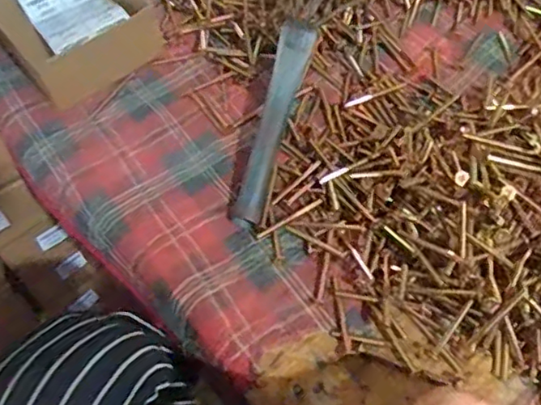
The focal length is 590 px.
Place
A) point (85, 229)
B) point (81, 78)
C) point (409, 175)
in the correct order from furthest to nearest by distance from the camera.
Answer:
point (81, 78), point (85, 229), point (409, 175)

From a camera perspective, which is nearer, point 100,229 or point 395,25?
point 100,229

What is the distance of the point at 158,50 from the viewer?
65.2 centimetres

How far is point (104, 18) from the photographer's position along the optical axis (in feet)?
2.013

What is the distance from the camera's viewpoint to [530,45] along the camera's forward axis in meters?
0.617

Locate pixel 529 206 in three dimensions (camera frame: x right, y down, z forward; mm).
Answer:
(201, 3, 445)

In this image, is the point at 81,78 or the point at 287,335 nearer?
the point at 287,335

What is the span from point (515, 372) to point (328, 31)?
406 mm

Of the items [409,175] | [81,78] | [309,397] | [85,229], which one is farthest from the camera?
[81,78]

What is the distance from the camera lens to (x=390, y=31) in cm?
65.9

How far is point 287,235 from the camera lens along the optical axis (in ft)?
1.670

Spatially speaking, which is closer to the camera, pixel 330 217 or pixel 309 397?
pixel 309 397

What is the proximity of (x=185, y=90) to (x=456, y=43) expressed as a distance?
30.7 cm

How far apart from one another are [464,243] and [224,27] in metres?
0.379

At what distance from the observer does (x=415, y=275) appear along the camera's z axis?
46.0 cm

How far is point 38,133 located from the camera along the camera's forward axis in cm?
60.2

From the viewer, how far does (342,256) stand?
0.490m

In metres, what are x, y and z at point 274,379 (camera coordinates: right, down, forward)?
(0.004, 0.128, 0.436)

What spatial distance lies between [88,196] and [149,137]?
0.086m

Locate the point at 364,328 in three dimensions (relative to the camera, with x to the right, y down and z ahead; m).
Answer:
(0.073, 0.097, 0.457)

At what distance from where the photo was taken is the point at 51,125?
604mm

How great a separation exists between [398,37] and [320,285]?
0.329 metres

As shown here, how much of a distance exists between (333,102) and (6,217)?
1.294 ft
